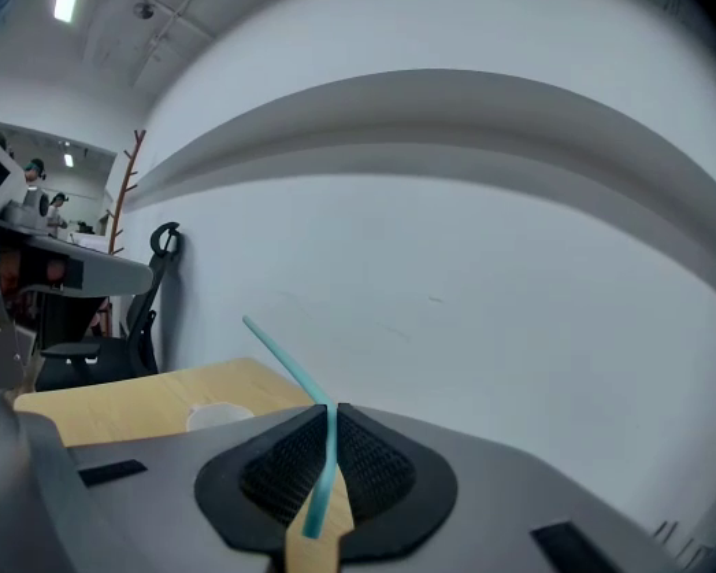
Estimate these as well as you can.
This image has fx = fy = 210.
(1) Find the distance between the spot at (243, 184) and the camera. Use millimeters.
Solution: It's roughly 677 mm from the lens.
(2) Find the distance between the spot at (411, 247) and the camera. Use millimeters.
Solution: It's roughly 452 mm from the lens.
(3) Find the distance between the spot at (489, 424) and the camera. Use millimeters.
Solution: It's roughly 355 mm from the lens.
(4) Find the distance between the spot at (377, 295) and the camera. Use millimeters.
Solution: It's roughly 468 mm from the lens.
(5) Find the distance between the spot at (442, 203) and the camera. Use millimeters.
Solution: It's roughly 436 mm from the lens.
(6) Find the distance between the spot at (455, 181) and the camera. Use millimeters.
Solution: It's roughly 429 mm from the lens.
